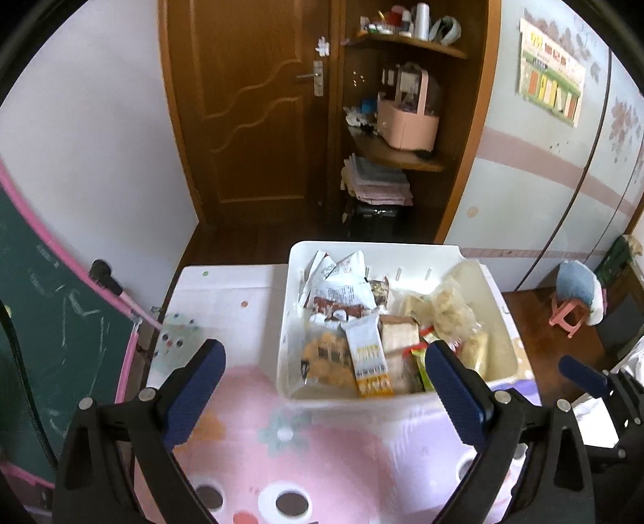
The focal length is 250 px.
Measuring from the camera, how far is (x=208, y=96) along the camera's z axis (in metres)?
1.004

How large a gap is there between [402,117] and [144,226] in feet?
3.815

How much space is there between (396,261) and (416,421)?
26.1 cm

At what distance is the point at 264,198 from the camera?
1493 mm

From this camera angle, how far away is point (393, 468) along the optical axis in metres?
0.234

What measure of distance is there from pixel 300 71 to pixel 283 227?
0.976m

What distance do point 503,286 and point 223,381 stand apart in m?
1.523

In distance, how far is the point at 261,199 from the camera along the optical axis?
4.897 ft

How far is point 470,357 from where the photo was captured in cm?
28.9

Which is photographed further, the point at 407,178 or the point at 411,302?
the point at 407,178

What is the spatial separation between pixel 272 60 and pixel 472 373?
134.9 cm

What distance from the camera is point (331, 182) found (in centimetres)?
140.2

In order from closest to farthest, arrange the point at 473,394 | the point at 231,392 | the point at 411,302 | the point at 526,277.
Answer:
the point at 473,394 < the point at 231,392 < the point at 411,302 < the point at 526,277

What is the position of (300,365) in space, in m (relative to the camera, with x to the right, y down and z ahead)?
(-0.025, 0.117, 0.267)

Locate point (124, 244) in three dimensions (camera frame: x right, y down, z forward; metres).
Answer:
(-0.816, -0.082, 0.807)

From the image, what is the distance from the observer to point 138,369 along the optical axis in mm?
741

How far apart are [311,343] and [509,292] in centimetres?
157.1

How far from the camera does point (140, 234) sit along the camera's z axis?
92.1 centimetres

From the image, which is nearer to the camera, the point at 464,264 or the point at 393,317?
the point at 393,317

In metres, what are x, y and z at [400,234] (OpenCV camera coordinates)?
(0.389, -0.137, 1.210)

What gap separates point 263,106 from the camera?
109.0 centimetres

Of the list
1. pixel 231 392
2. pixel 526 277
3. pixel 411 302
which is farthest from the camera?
pixel 526 277

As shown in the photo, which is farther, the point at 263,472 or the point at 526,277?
the point at 526,277
